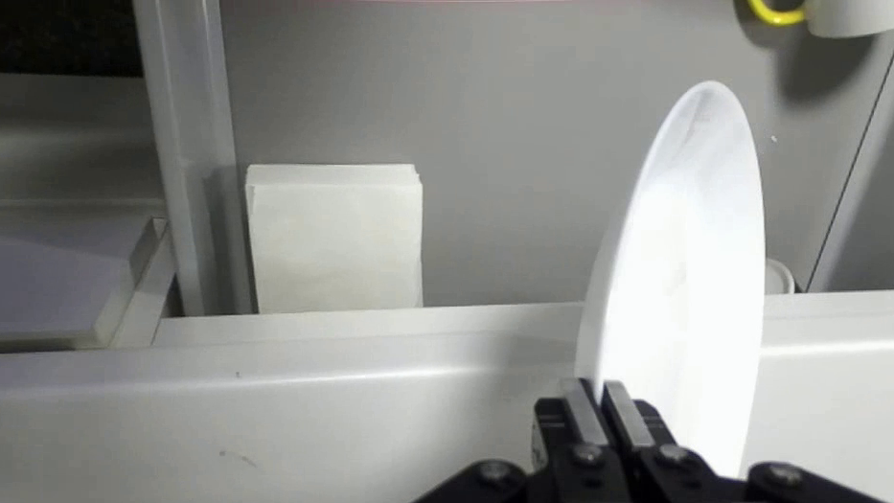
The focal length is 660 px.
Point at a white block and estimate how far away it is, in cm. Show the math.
Pixel: (333, 214)
Endpoints: (250, 239), (420, 239)
Size in pixels = 420 - 250 = 170 px
True size ~ 10.8 cm
Distance from the camera = focal length * true size / size in pixels = 660 * 10.8 / 170 = 41.9 cm
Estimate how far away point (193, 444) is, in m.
0.30
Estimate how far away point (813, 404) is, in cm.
38.1
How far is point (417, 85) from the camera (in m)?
0.43
